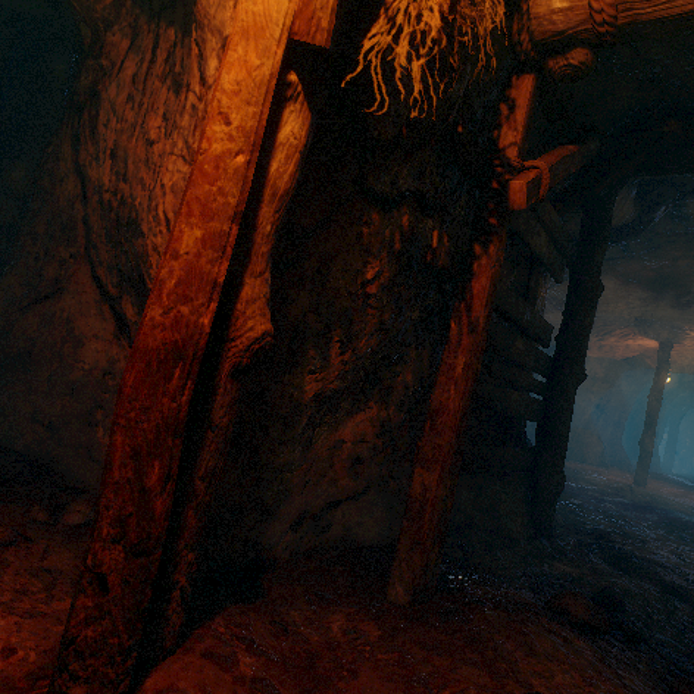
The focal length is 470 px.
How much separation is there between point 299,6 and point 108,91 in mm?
3054

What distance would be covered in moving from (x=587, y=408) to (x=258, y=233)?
23327 millimetres

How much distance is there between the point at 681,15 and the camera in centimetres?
246

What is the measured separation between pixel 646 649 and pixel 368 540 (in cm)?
211

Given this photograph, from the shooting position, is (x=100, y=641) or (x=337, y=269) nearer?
(x=100, y=641)

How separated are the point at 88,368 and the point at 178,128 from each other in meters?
2.10

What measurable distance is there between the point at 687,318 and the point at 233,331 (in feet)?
42.1

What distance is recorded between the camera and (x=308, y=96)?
6.65 ft

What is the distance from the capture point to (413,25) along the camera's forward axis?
2051 millimetres

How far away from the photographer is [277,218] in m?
2.00

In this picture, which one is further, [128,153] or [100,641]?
[128,153]

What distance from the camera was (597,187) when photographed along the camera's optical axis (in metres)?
4.52

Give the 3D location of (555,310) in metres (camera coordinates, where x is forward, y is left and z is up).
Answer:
(13.65, -6.21, 1.07)

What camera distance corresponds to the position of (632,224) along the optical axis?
23.4 ft

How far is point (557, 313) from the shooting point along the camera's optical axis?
1375 centimetres

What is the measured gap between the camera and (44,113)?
5.81m

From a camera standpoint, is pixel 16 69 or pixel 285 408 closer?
pixel 285 408

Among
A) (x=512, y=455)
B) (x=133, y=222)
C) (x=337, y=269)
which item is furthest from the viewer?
(x=512, y=455)

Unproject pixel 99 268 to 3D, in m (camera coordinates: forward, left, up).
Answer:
(4.14, 2.10, 0.67)

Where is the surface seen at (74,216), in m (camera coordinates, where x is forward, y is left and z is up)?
(4.42, 2.46, 1.18)

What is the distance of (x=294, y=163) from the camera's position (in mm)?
1991

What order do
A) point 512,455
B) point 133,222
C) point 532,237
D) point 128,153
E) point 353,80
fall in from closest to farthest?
point 353,80
point 133,222
point 128,153
point 532,237
point 512,455

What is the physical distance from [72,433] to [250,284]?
113 inches
